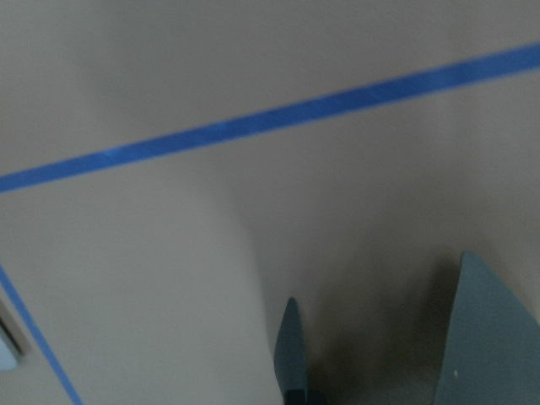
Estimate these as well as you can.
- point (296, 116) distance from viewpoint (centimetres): 18.5
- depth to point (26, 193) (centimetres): 23.2
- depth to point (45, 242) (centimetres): 24.7
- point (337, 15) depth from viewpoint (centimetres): 16.5
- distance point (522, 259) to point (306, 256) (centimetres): 10.9
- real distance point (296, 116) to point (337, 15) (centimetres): 4.7
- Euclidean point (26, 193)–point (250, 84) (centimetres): 15.3
